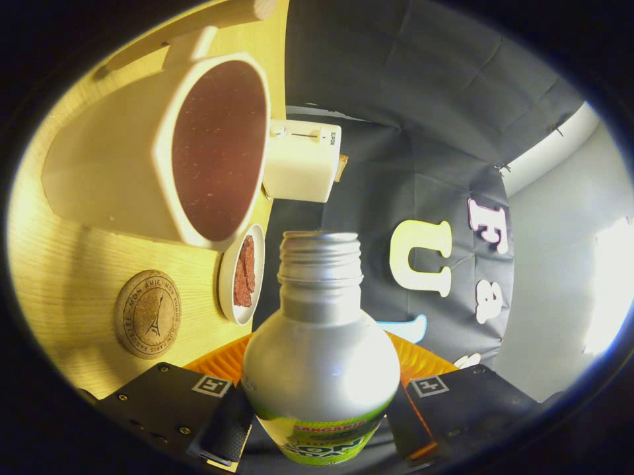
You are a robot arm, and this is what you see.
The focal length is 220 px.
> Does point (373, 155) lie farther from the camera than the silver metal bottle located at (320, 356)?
yes
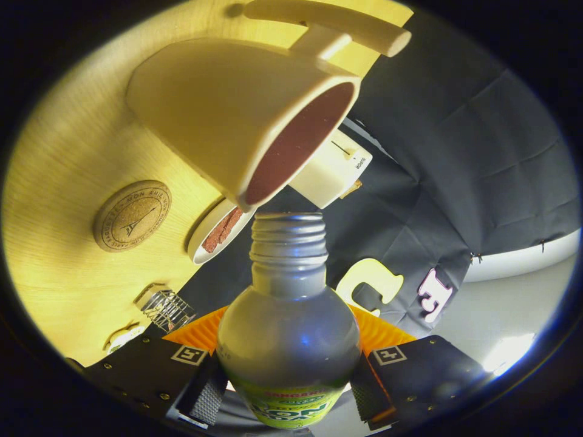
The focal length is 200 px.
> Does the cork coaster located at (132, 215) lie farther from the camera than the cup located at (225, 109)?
yes
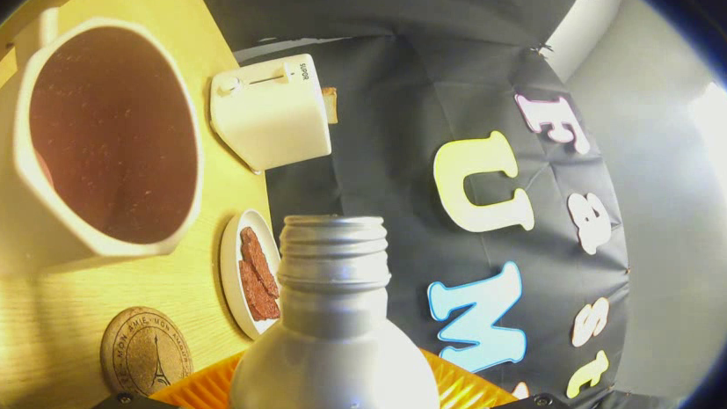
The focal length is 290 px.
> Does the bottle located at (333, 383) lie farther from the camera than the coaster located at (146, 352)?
no
